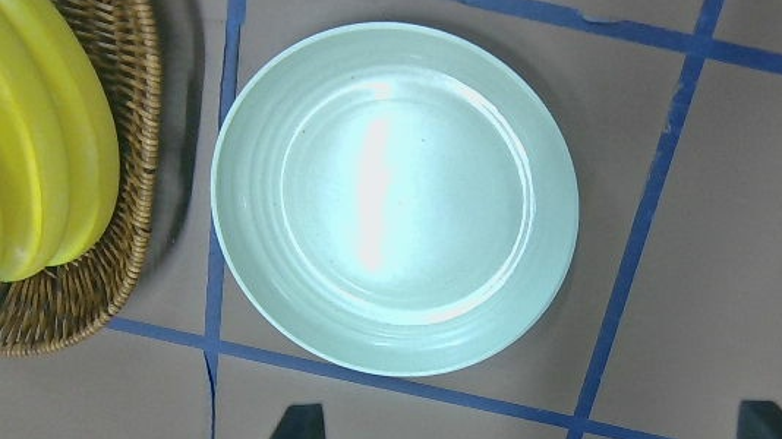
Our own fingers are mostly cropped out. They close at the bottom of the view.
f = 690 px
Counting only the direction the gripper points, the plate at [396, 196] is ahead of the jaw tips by 0.233 metres.
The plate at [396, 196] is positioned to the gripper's left.
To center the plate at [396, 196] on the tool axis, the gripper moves 0.064 metres left and 0.023 metres up.
